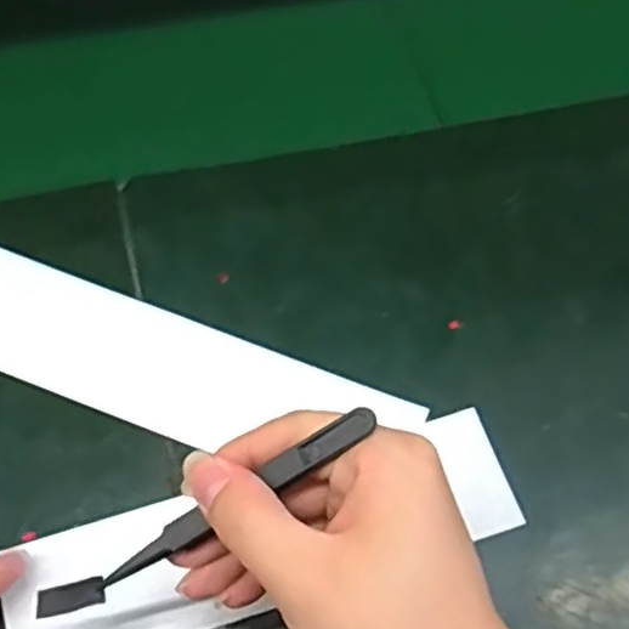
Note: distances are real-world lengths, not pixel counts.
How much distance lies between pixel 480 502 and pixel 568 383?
0.247 feet

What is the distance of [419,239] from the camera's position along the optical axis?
403 mm

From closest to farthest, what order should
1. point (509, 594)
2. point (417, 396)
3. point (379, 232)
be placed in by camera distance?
point (509, 594)
point (417, 396)
point (379, 232)

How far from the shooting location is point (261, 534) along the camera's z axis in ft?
0.775

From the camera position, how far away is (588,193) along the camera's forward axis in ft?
1.393

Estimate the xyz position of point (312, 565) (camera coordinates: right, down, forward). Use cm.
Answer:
(-0.1, 7.5, 23.3)

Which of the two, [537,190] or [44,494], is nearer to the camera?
[44,494]

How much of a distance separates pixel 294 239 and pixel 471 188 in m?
0.097

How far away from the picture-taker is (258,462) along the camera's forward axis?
26.2 centimetres

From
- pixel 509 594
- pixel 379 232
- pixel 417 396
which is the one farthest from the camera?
pixel 379 232

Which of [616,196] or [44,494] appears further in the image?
[616,196]

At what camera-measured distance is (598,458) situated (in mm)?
351

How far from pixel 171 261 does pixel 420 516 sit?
207mm

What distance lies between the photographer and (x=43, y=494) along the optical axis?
33.8 centimetres

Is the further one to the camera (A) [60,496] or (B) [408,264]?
(B) [408,264]

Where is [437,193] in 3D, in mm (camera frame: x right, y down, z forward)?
(64, -62, 417)

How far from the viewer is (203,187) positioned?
1.391ft

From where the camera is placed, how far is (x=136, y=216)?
409mm

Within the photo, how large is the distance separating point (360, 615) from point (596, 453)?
0.171 metres

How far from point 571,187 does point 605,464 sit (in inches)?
6.04

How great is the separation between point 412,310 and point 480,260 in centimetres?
4.5

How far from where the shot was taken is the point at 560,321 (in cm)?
38.4

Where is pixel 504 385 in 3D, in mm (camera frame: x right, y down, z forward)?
(88, 33, 367)
